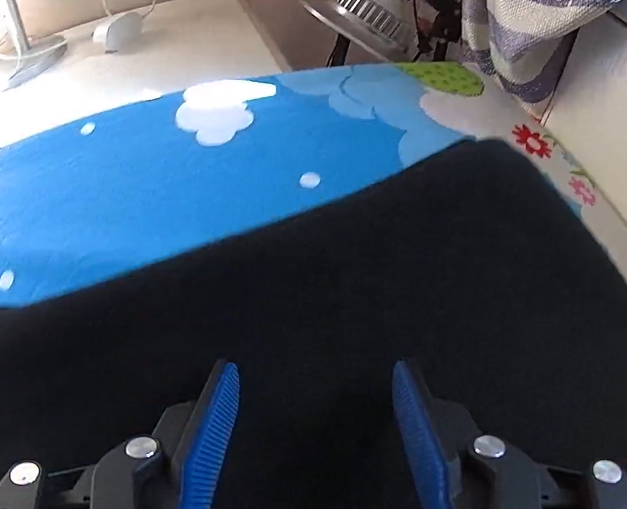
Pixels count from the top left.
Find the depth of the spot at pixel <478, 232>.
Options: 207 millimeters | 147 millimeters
147 millimeters
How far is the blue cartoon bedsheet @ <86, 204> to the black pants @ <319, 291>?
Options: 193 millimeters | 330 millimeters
193 millimeters
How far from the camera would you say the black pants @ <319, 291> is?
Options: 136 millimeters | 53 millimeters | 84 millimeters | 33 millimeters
136 millimeters
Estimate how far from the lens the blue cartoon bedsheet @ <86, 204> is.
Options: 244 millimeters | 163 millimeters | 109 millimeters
244 millimeters
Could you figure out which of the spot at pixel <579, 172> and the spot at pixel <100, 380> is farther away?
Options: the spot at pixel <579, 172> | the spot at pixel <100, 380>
the spot at pixel <579, 172>
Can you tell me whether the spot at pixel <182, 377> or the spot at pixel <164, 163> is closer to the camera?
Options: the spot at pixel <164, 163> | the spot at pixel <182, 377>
the spot at pixel <182, 377>
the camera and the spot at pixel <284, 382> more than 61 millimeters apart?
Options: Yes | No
Yes
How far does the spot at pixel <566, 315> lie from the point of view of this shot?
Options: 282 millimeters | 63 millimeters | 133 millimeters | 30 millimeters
133 millimeters
